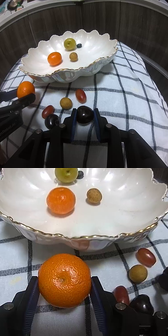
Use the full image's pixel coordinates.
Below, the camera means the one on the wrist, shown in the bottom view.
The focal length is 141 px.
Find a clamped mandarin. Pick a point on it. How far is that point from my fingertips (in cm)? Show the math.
Where the fingertips would meet: at (63, 280), depth ≈ 13.1 cm
Clamped mandarin: at (64, 280), depth ≈ 10.3 cm
Forward = object depth - fingertip depth = 10.3 - 13.1 = -2.8 cm
Right of the fingertips ≈ 0.1 cm
Down from the fingertips ≈ -0.8 cm
Total distance = sqrt(forward^2 + right^2 + down^2) = sqrt((-2.8)^2 + 0.1^2 + (-0.8)^2) = 2.9 cm
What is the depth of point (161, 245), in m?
0.183
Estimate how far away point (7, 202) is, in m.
0.191
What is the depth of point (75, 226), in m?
0.202
